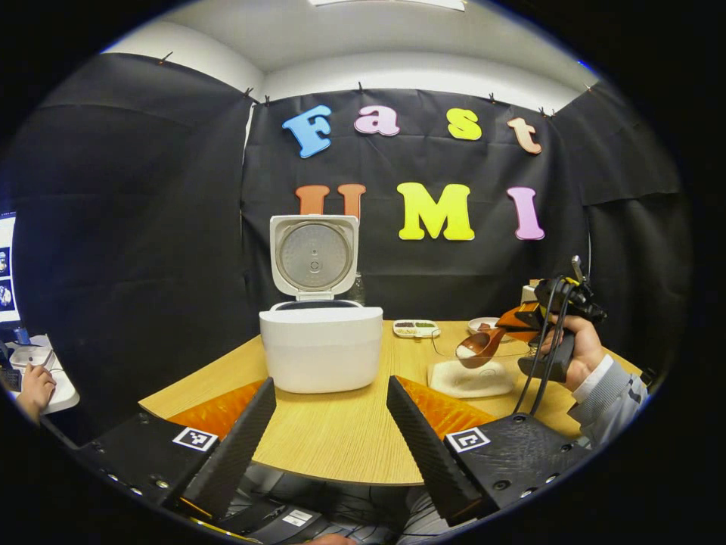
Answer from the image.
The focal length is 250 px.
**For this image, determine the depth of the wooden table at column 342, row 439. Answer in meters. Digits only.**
0.27

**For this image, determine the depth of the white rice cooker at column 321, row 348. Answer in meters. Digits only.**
0.39

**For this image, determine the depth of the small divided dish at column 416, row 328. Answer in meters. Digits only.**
0.79

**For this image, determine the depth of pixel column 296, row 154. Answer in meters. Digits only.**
1.02

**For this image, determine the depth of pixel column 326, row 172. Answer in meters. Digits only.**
1.03

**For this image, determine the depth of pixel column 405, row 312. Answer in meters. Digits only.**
1.02

